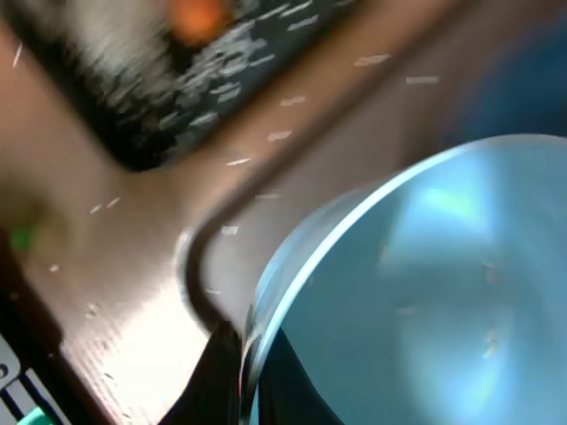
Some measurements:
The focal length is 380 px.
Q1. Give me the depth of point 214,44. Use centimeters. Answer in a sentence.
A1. The depth of point 214,44 is 25 centimeters.

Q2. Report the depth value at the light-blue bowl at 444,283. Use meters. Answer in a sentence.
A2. The camera is separated from the light-blue bowl at 444,283 by 0.12 meters.

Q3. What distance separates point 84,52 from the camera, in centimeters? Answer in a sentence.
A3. Point 84,52 has a depth from the camera of 25 centimeters.

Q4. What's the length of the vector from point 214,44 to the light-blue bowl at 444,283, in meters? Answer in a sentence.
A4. The actual distance between point 214,44 and the light-blue bowl at 444,283 is close to 0.20 meters.

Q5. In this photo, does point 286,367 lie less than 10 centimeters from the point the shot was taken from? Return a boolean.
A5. true

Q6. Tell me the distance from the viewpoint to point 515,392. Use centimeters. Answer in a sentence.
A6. In camera coordinates, point 515,392 has a depth of 13 centimeters.

